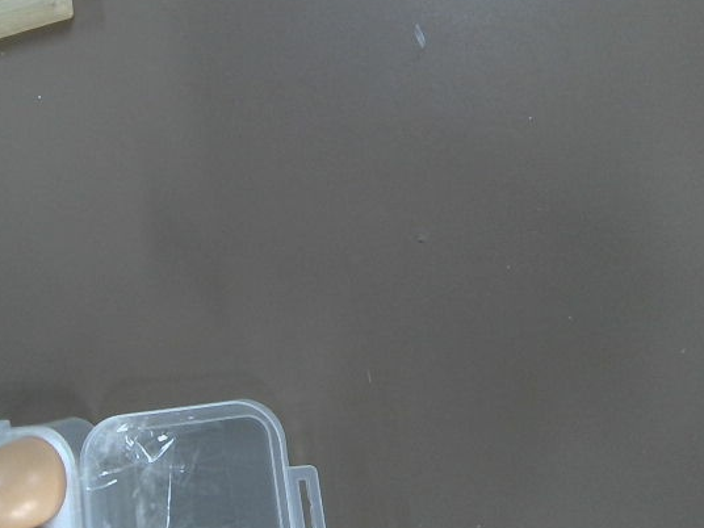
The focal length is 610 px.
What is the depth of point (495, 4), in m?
0.309
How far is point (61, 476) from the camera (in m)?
0.294
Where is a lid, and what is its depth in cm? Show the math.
Position in the image: (181, 482)
Endpoints: (80, 479), (317, 479)
Size in the image = 317 - 80 = 237 px
Physical size ≈ 11.7 cm
Depth = focal length * physical size / size in the image = 610 * 11.7 / 237 = 30.1 cm
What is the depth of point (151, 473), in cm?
31.6
